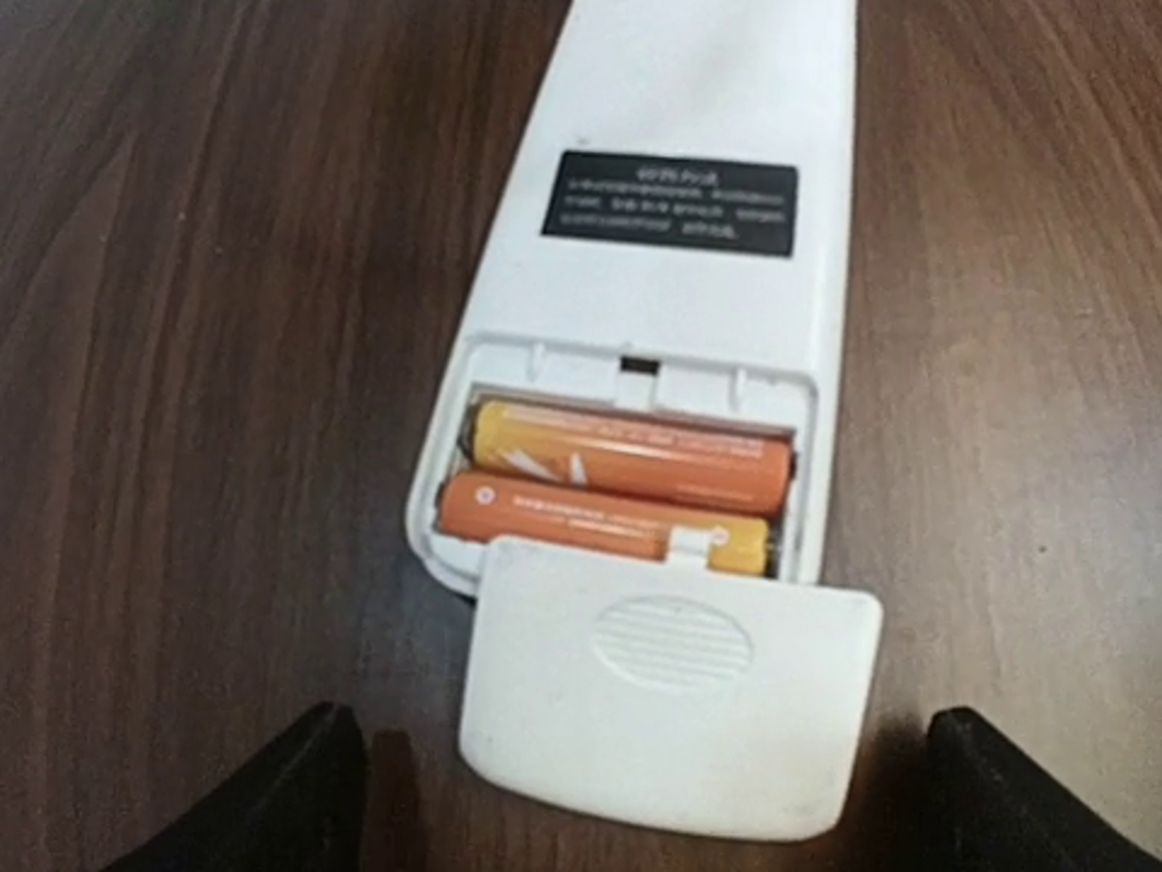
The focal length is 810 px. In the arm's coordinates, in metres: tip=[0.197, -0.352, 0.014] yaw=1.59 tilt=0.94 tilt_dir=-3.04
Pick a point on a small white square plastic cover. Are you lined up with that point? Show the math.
Small white square plastic cover: pixel (638, 692)
Going straight down, the gripper lands at: (642, 757)
Error right in the image: about 0.000 m
Error up in the image: about 0.008 m
Image right, in the arm's axes = (cos(yaw), sin(yaw)) = (cos(1.59), sin(1.59)) = (-0.019, 1.000)
Image up, in the arm's axes = (-sin(yaw), cos(yaw)) = (-1.000, -0.019)
Move = error right * image right + error up * image up = 0.000 * (-0.019, 1.000) + 0.008 * (-1.000, -0.019) = (-0.008, 0.000) m
Target = tip + move = (0.197, -0.352) + (-0.008, 0.000) = (0.189, -0.352) m
Length of the move = sqrt((-0.008)^2 + 0.000^2) = 0.008 m
Lined up (within 0.02 m)? 0.008 < 0.02, so yes
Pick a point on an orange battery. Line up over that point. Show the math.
Orange battery: pixel (486, 506)
Going straight down, the gripper lands at: (642, 757)
Error right in the image: about -0.019 m
Error up in the image: about 0.031 m
Image right, in the arm's axes = (cos(yaw), sin(yaw)) = (cos(1.59), sin(1.59)) = (-0.019, 1.000)
Image up, in the arm's axes = (-sin(yaw), cos(yaw)) = (-1.000, -0.019)
Move = error right * image right + error up * image up = -0.019 * (-0.019, 1.000) + 0.031 * (-1.000, -0.019) = (-0.031, -0.020) m
Target = tip + move = (0.197, -0.352) + (-0.031, -0.020) = (0.166, -0.372) m
Length of the move = sqrt((-0.031)^2 + (-0.020)^2) = 0.037 m
Lined up to begin with (within 0.02 m)? 0.037 >= 0.02, so no
